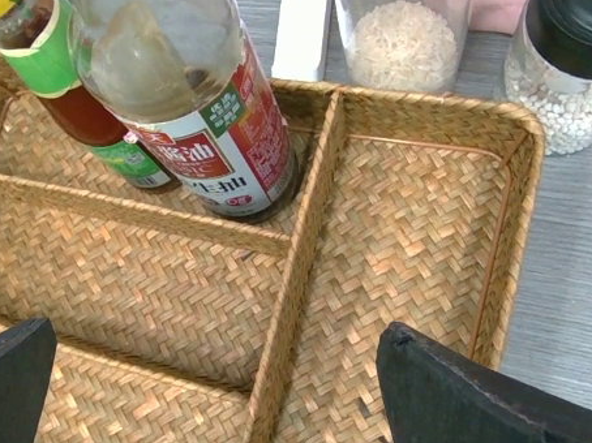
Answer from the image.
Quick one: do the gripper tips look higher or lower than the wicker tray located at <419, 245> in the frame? lower
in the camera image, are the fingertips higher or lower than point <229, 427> higher
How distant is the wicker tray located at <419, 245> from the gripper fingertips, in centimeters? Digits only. 21.1
